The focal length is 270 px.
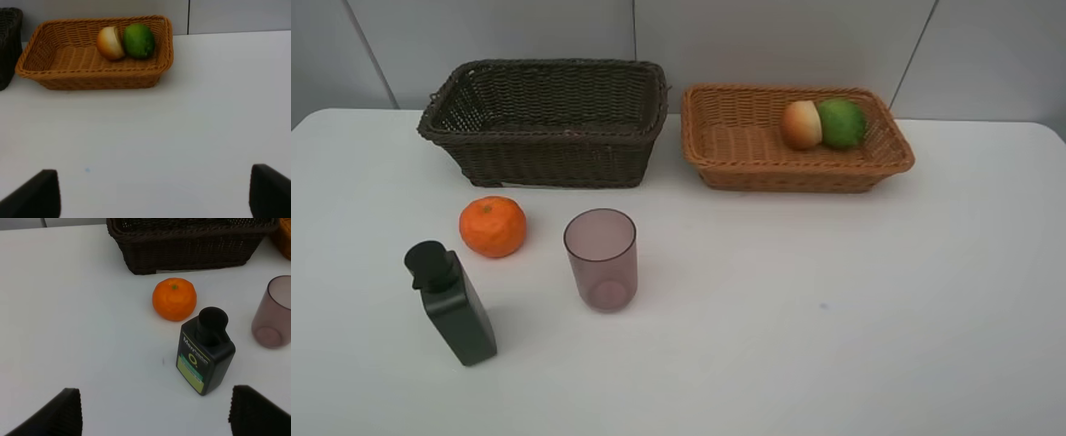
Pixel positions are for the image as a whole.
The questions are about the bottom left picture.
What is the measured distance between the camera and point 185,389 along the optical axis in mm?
393

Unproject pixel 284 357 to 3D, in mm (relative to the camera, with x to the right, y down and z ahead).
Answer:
(208, 44, 425)

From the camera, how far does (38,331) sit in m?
0.45

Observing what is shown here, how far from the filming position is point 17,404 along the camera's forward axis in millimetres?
378

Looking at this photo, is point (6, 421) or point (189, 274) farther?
point (189, 274)

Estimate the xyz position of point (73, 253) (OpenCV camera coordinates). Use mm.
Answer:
(-152, -156, 571)

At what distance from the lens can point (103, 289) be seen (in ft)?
1.68

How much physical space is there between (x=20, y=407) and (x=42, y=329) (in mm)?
131

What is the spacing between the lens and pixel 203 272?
54.3cm

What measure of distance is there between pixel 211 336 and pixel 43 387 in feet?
0.81

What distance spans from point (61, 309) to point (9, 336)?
0.297 ft

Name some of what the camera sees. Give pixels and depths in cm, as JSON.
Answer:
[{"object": "black pump bottle", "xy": [204, 349], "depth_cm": 31.7}, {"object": "orange mandarin", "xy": [174, 299], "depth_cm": 43.6}, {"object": "mauve cup", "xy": [272, 313], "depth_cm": 37.5}, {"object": "dark brown basket", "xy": [191, 245], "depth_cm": 48.4}]

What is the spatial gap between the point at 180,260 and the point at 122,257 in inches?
4.87

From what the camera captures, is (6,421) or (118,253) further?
(118,253)

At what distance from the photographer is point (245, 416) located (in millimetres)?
106

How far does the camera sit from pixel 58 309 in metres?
0.48

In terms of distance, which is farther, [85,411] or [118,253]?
[118,253]

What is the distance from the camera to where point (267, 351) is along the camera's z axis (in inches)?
17.03
